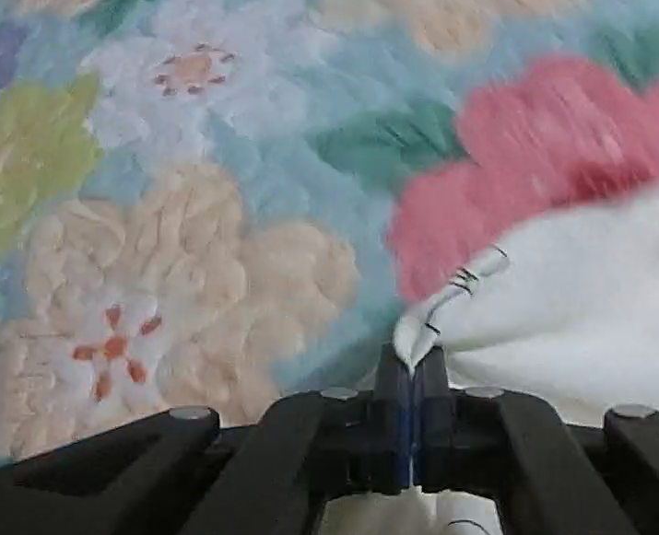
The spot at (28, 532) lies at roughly 65 mm from the camera.
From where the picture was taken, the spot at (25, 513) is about 68 mm away.
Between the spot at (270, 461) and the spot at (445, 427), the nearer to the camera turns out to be the spot at (270, 461).
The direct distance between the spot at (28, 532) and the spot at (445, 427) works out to 67 mm.
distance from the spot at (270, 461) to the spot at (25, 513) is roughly 32 mm
